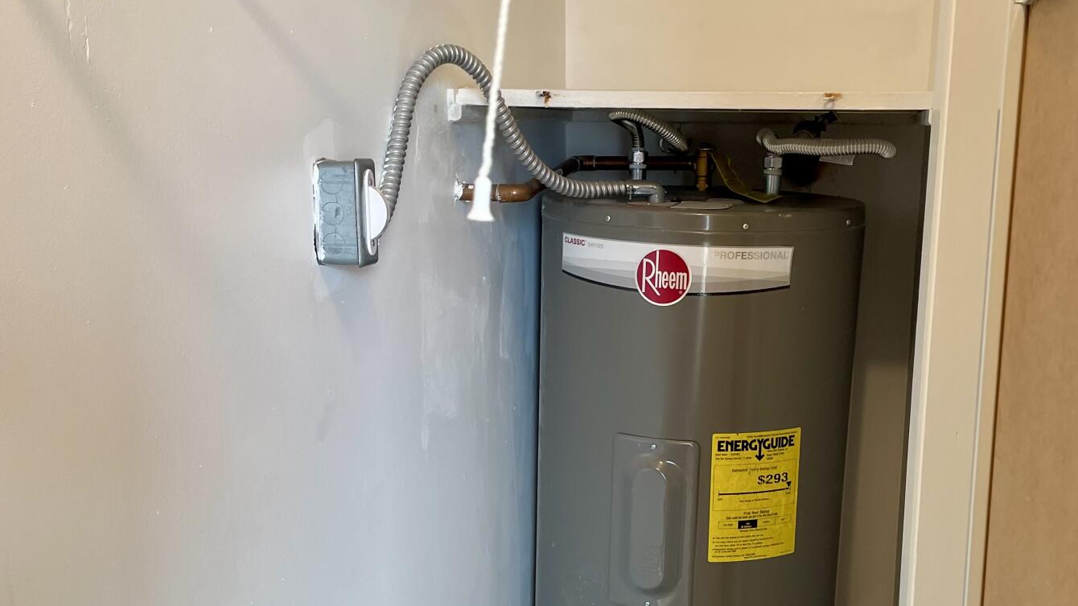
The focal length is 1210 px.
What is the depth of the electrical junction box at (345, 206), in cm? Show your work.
Opposite edges: (349, 160), (349, 266)
Physical span ≈ 10.7 cm
Span in pixels = 266 − 160 = 106 px
Depth = focal length × physical span ÷ span in pixels = 1210 × 10.7 ÷ 106 = 122.1 cm
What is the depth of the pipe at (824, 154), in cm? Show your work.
Opposite edges: (764, 167), (895, 146)
Physical span ≈ 19.9 cm
Span in pixels = √((895 − 764)² + (167 − 146)²) = 133 px
Depth = focal length × physical span ÷ span in pixels = 1210 × 19.9 ÷ 133 = 181.0 cm
